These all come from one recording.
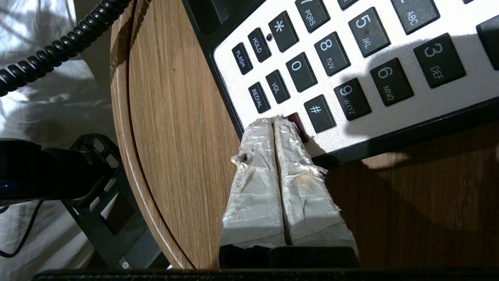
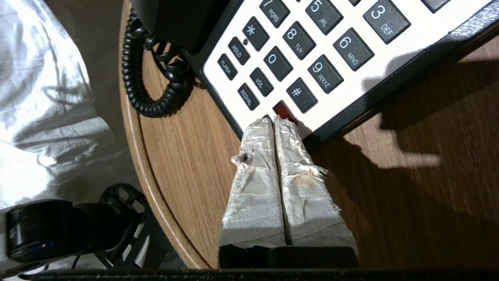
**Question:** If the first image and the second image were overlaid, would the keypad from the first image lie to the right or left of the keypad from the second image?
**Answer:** right

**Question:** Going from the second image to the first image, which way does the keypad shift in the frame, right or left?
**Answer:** right

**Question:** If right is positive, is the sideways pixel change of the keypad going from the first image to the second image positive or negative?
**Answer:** negative

